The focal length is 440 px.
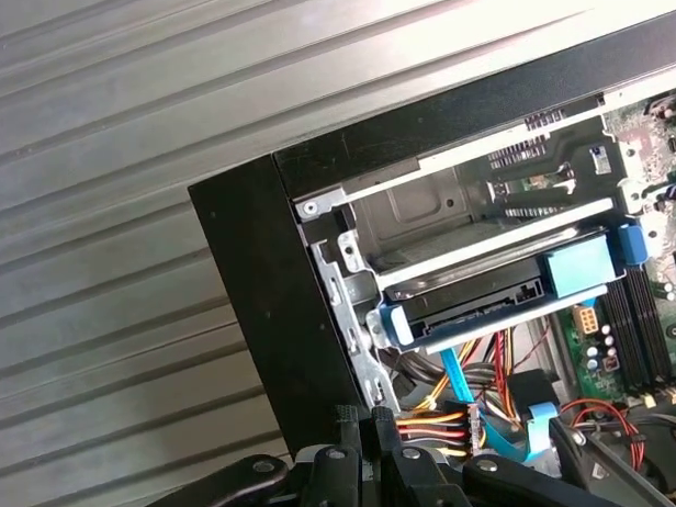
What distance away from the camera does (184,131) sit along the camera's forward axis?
33.7 centimetres

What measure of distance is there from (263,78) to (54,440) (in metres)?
0.343

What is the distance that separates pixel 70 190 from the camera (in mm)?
341

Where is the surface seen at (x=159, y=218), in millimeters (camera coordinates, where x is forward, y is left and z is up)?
(343, 141, 27)

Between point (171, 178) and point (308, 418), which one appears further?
point (171, 178)

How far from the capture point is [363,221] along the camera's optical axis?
33.8 centimetres

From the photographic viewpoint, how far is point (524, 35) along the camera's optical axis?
32.9 centimetres

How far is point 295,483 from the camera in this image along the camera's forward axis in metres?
0.105

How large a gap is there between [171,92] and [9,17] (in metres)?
0.132

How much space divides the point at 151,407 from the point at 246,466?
297 millimetres

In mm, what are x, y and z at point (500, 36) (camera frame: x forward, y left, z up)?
(330, -124, 165)

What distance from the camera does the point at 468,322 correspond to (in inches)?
7.84

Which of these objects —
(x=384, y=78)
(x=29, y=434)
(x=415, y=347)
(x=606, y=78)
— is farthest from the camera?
(x=29, y=434)

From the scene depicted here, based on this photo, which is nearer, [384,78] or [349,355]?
[349,355]

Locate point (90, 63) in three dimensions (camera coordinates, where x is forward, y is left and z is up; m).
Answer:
(0.332, 0.190, 0.146)

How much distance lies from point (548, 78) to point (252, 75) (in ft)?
0.767

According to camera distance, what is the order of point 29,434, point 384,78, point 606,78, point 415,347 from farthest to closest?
point 29,434 > point 384,78 > point 415,347 > point 606,78

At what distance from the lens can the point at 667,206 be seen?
32.3 centimetres

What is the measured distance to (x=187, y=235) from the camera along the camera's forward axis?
34.4 centimetres

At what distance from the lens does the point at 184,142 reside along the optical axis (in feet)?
1.107

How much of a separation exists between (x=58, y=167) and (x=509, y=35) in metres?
0.363

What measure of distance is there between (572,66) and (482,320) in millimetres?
110

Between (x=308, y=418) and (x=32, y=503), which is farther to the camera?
(x=32, y=503)
